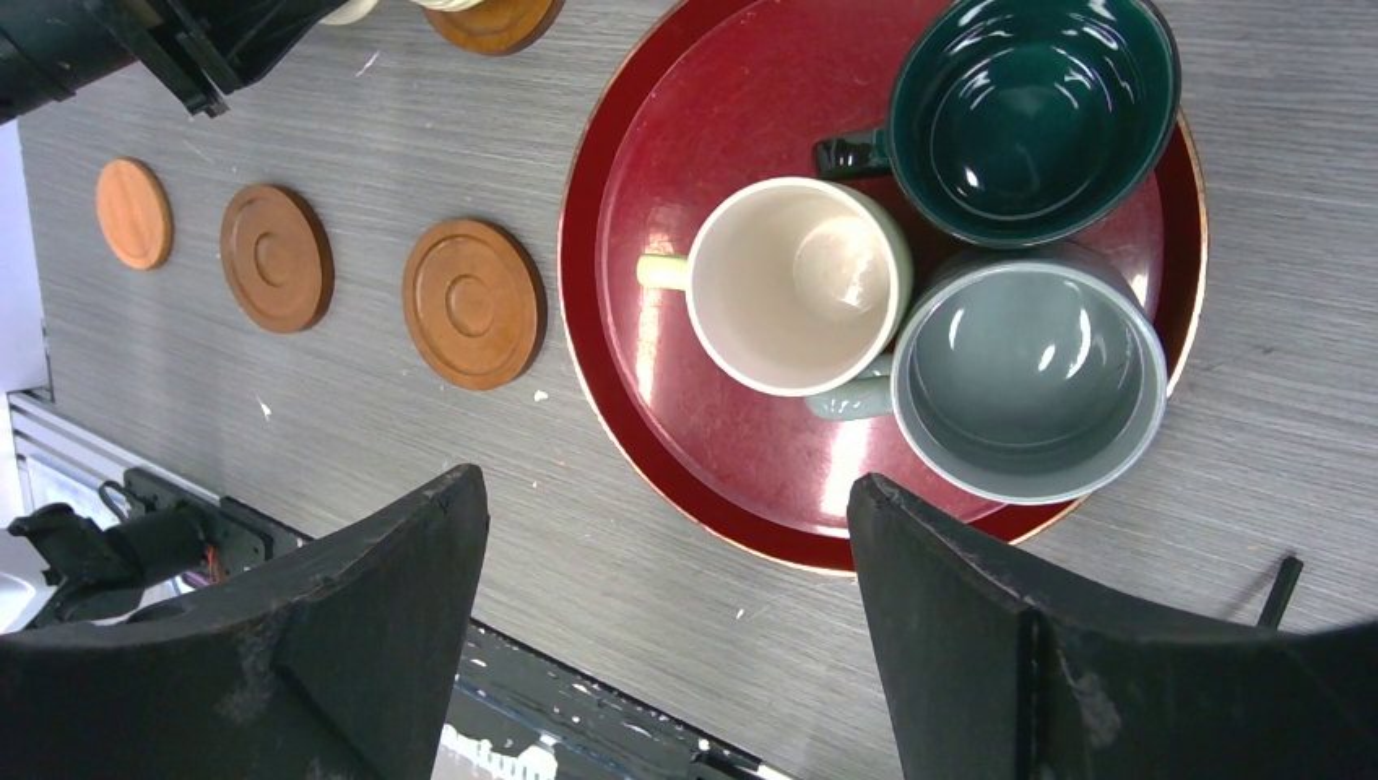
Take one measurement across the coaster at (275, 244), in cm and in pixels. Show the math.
Physical size: about 10.7 cm
Edges: (260, 186), (293, 331)
Size in pixels = sqrt((293 - 260)^2 + (331 - 186)^2) = 149 px
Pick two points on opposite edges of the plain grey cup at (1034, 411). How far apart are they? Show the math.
Physical size: about 9.2 cm
Edges: (922, 297), (1105, 483)
Size in pixels = sqrt((1105 - 922)^2 + (483 - 297)^2) = 261 px
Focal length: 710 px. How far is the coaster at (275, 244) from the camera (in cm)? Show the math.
Depth = focal length * physical size / size in pixels = 710 * 10.7 / 149 = 51.0 cm
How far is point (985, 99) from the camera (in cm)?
30.0
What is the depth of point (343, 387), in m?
0.530
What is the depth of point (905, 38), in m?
0.318
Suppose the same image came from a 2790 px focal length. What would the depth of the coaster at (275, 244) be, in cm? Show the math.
Depth = focal length * physical size / size in pixels = 2790 * 10.7 / 149 = 200.4 cm
